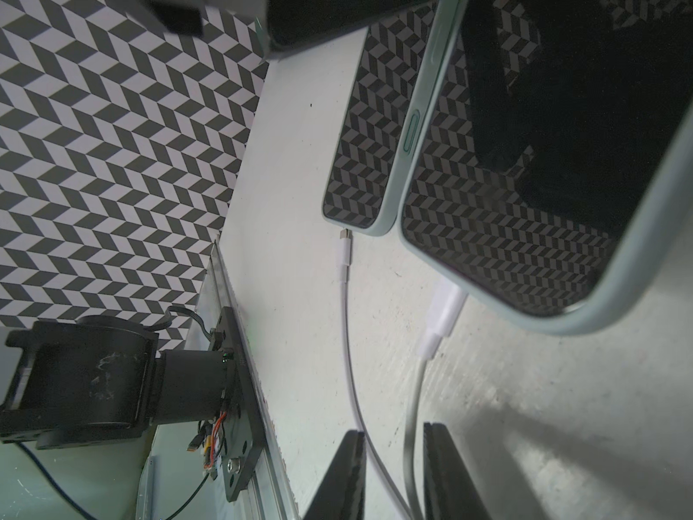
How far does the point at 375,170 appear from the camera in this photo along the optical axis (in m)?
0.159

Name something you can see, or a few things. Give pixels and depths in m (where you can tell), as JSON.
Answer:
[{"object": "phone", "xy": [520, 225]}, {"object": "charging cable", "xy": [441, 315]}, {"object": "loose cable", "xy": [343, 277]}, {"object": "counter", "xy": [286, 180], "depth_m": 0.298}]

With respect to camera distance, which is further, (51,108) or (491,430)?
(51,108)

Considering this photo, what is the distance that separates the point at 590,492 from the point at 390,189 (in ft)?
0.413

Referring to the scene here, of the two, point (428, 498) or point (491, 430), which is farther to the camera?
point (491, 430)

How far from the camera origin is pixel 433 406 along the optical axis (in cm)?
11.4

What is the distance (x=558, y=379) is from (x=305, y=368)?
149 mm

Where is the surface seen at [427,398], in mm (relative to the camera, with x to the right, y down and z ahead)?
(34, 53, 116)

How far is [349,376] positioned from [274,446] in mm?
95

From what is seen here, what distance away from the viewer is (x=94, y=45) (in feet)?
1.216

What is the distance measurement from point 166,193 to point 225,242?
0.122 metres

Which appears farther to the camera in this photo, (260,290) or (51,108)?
(51,108)

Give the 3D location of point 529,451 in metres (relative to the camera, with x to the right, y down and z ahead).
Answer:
(0.057, 0.056, 0.087)

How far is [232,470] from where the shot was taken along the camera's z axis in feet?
0.719

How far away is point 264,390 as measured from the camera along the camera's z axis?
23.7 cm

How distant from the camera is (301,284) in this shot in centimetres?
22.6

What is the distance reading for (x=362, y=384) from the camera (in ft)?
0.483

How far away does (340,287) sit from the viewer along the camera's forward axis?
0.180 meters
